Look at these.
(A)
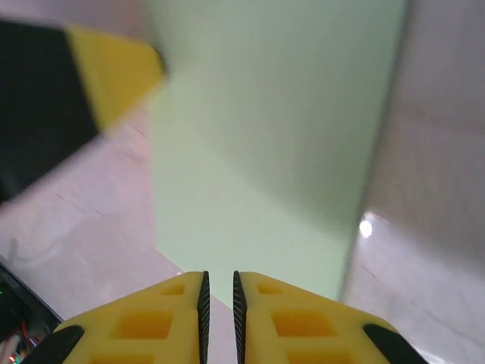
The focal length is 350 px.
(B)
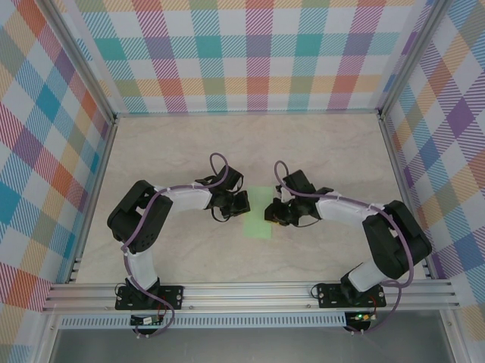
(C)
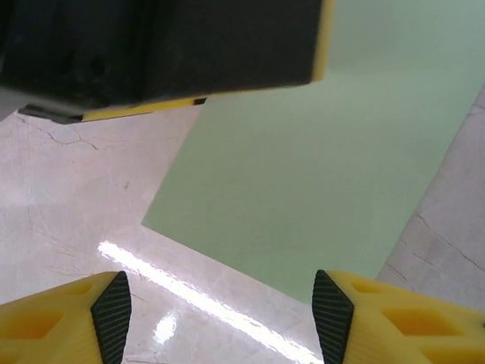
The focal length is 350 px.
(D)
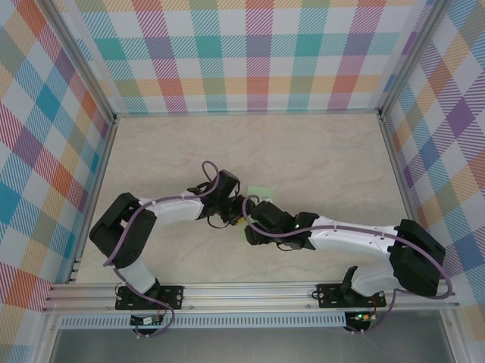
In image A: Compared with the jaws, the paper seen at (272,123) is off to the right.
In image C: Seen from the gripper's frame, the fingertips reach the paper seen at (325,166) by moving forty-eight millimetres right, one millimetre up and seventy millimetres forward.
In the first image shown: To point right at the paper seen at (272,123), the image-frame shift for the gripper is up.
